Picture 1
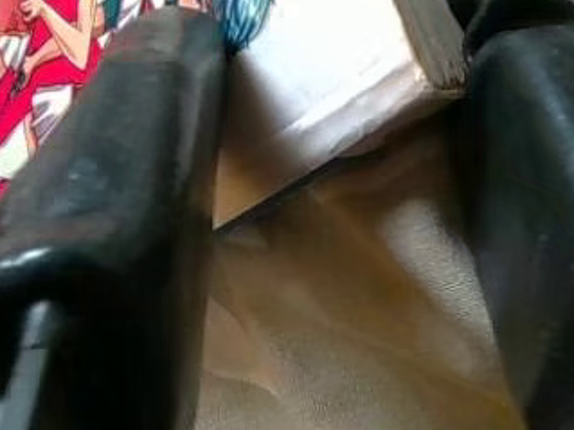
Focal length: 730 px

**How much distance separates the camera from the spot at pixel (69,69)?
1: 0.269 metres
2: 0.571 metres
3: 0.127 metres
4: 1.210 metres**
3: 0.127 metres

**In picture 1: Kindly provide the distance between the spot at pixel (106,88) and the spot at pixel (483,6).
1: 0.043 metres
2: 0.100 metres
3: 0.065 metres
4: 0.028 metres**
1: 0.043 metres

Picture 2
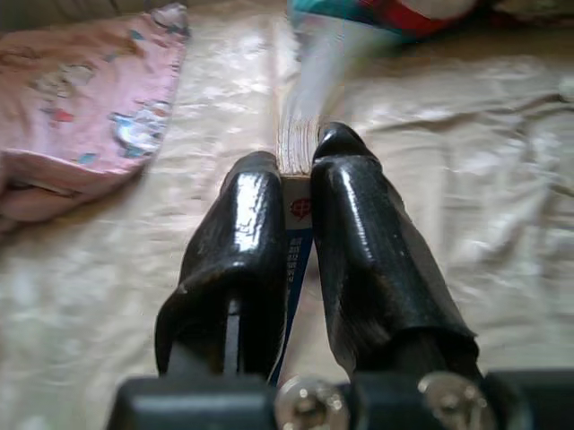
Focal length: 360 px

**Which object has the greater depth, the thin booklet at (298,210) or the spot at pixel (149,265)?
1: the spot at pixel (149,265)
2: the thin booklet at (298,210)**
1: the spot at pixel (149,265)

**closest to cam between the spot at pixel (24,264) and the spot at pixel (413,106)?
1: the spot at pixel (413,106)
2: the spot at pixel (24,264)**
2: the spot at pixel (24,264)

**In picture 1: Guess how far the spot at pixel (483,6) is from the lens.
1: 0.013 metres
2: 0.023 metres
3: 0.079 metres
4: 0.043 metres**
3: 0.079 metres

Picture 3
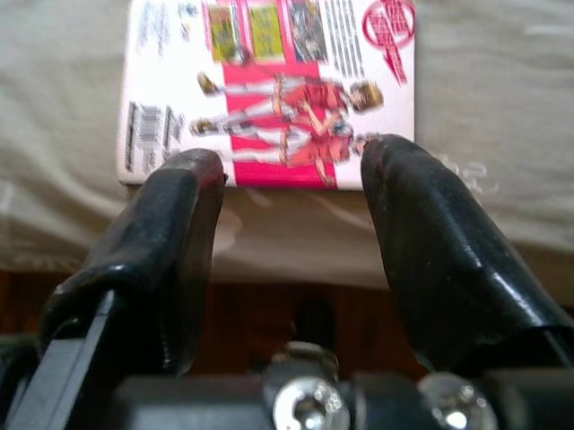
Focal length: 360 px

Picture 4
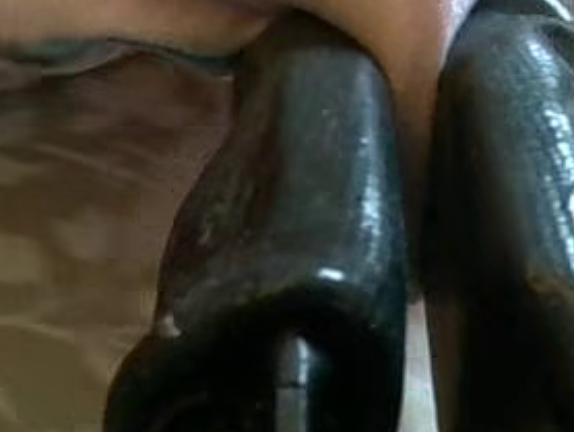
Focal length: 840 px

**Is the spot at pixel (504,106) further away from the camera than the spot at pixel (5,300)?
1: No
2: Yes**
1: No

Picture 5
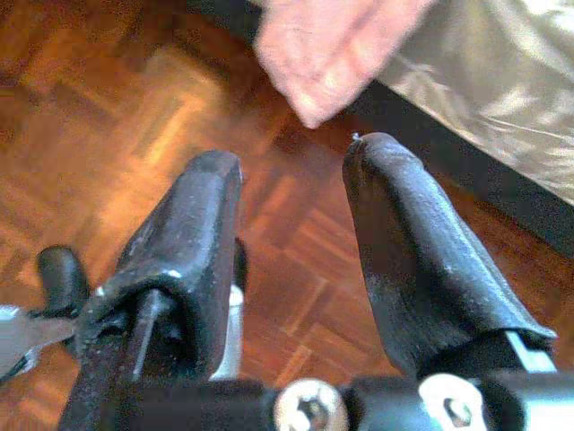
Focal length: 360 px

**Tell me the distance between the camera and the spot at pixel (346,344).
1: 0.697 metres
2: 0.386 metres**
1: 0.697 metres

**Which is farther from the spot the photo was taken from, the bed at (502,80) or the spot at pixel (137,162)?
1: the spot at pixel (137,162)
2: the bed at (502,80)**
1: the spot at pixel (137,162)

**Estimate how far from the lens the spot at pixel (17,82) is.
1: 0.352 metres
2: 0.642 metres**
2: 0.642 metres

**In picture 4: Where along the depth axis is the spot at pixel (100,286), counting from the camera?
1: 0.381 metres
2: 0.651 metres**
1: 0.381 metres

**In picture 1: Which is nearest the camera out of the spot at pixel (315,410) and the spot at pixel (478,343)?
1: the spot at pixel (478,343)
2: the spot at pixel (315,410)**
1: the spot at pixel (478,343)

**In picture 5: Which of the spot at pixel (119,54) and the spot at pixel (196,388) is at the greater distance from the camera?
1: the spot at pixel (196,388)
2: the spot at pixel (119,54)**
2: the spot at pixel (119,54)

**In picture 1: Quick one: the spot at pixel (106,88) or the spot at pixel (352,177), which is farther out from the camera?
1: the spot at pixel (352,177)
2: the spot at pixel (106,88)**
1: the spot at pixel (352,177)

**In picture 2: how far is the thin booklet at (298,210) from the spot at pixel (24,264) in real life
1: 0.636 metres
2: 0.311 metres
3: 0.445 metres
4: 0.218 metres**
1: 0.636 metres

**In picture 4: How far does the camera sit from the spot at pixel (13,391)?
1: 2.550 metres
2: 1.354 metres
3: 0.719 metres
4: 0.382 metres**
4: 0.382 metres

